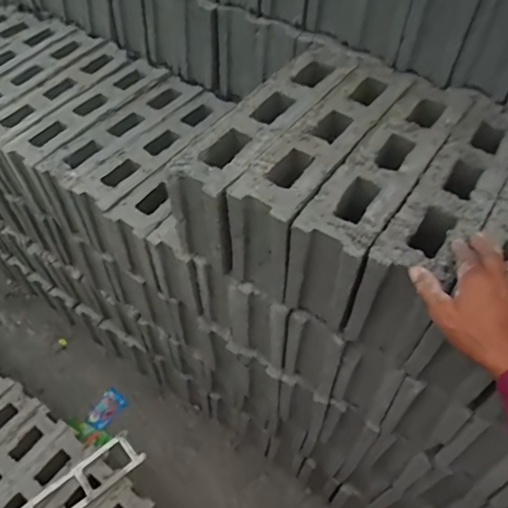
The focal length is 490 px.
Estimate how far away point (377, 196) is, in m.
0.70
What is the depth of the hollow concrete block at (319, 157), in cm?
77.9
